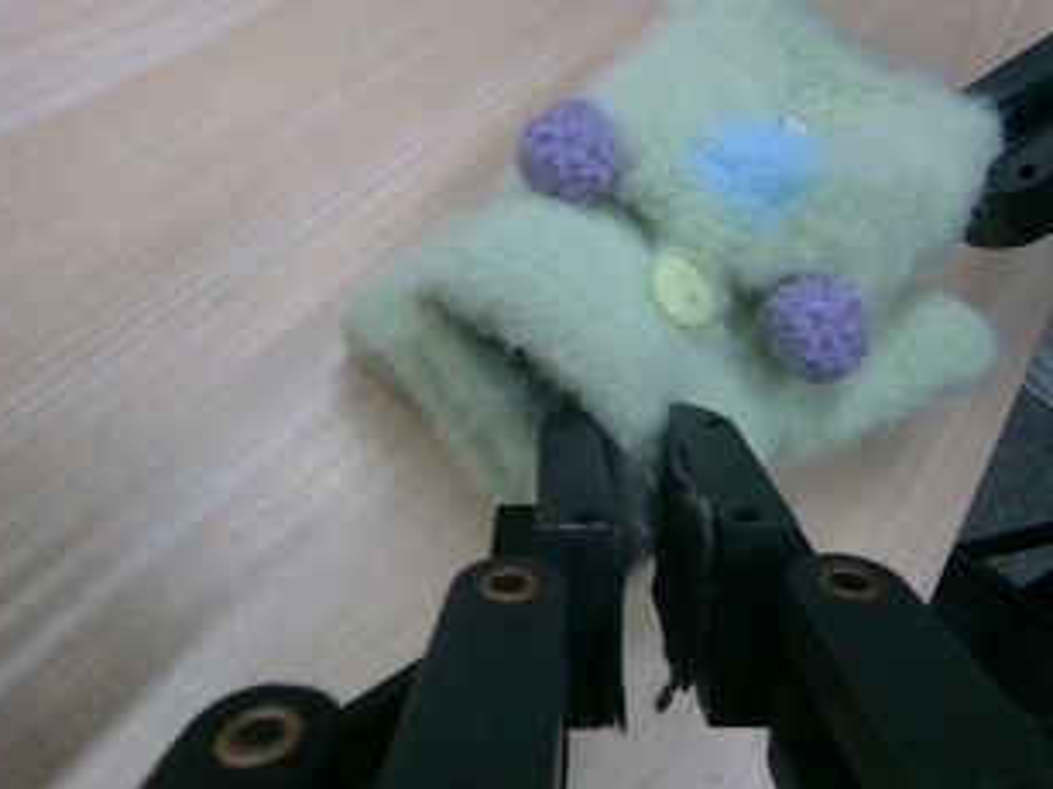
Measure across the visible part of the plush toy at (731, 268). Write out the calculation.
Real span ≈ 10.5 cm
Edges: (485, 490), (940, 82)
Span in the image = √((940 - 485)² + (490 - 82)²) = 611 px
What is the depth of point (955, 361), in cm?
11.6
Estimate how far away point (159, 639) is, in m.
0.108
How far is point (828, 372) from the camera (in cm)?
9.7
